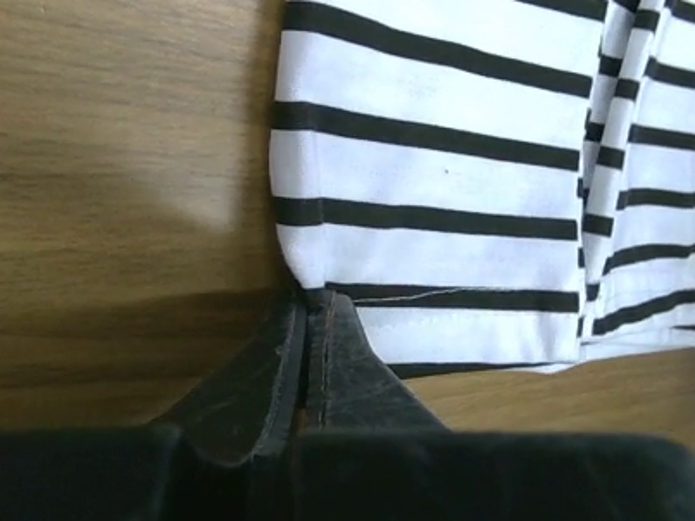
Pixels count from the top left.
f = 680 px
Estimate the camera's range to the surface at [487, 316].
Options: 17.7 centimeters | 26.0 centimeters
17.7 centimeters
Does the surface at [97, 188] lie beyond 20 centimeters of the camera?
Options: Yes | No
No
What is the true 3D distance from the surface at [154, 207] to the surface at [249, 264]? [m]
0.025 meters.
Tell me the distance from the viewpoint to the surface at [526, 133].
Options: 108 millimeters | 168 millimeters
168 millimeters
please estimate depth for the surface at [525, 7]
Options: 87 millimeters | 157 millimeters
157 millimeters
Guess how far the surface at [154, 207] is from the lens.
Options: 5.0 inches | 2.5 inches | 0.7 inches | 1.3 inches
5.0 inches
